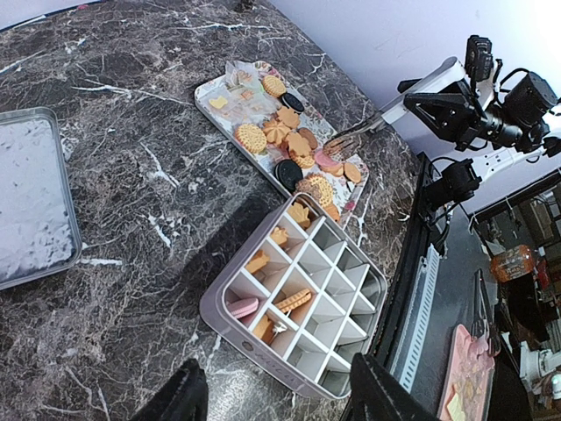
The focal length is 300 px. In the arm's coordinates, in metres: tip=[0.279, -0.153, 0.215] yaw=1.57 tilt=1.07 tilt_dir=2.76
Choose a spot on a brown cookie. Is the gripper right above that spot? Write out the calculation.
Brown cookie: pixel (287, 116)
Spot straight below the gripper: (155, 364)
Offset right in the image ≈ 0.140 m
Offset up in the image ≈ 0.372 m
Image right, in the arm's axes = (cos(yaw), sin(yaw)) = (cos(1.57), sin(1.57)) = (0.001, 1.000)
Image up, in the arm's axes = (-sin(yaw), cos(yaw)) = (-1.000, 0.001)
Move = offset right × image right + offset up × image up = 0.140 × (0.001, 1.000) + 0.372 × (-1.000, 0.001) = (-0.372, 0.140) m
Goal = tip + move = (0.279, -0.153) + (-0.372, 0.140) = (-0.093, -0.013) m
Length of the move = √((-0.372)² + 0.140²) = 0.397 m
Lined up (within 0.02 m)? 0.397 ≥ 0.02, so no
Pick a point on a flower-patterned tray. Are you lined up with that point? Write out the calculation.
Flower-patterned tray: pixel (347, 192)
Spot straight below the gripper: (155, 364)
Offset right in the image ≈ 0.276 m
Offset up in the image ≈ 0.282 m
Image right, in the arm's axes = (cos(yaw), sin(yaw)) = (cos(1.57), sin(1.57)) = (0.001, 1.000)
Image up, in the arm's axes = (-sin(yaw), cos(yaw)) = (-1.000, 0.001)
Move = offset right × image right + offset up × image up = 0.276 × (0.001, 1.000) + 0.282 × (-1.000, 0.001) = (-0.282, 0.276) m
Goal = tip + move = (0.279, -0.153) + (-0.282, 0.276) = (-0.003, 0.123) m
Length of the move = √((-0.282)² + 0.276²) = 0.395 m
Lined up (within 0.02 m)? 0.395 ≥ 0.02, so no
